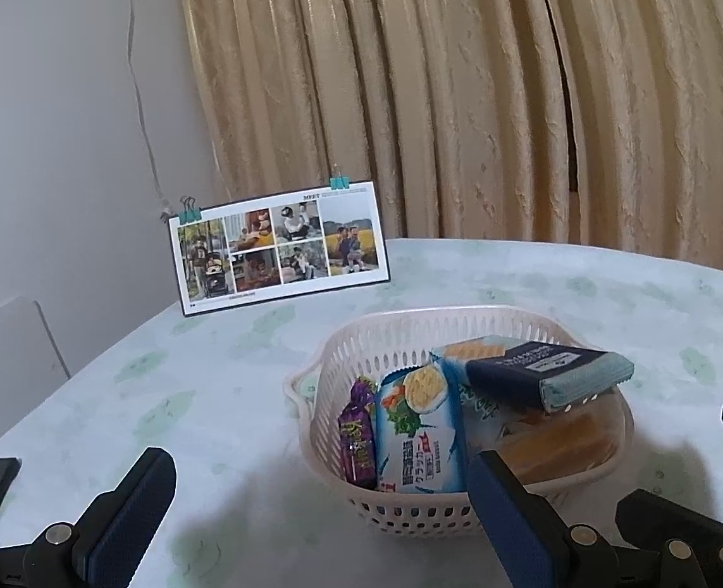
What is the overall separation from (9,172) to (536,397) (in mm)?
975

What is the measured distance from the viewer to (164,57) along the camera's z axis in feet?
3.064

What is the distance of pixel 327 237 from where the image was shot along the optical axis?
1.712 feet

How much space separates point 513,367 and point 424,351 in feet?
0.337

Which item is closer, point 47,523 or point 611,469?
point 611,469

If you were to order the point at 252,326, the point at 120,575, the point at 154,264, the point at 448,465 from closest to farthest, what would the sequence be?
the point at 120,575
the point at 448,465
the point at 252,326
the point at 154,264

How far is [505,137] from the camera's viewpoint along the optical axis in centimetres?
89.1

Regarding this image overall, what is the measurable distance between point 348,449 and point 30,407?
33.15 inches

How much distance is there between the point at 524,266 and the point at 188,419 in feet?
1.557

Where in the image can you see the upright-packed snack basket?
[419, 513]

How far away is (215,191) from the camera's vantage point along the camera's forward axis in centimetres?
119.0

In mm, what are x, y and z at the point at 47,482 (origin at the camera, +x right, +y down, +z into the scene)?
(-252, 145, 210)

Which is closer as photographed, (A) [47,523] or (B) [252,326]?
(A) [47,523]

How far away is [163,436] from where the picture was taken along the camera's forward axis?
0.877 ft

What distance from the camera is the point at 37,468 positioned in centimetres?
22.4

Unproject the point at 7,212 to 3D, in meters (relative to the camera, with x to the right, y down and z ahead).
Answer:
(-0.741, -0.211, 0.565)

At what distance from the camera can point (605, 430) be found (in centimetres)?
14.8

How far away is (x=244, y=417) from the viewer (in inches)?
11.36
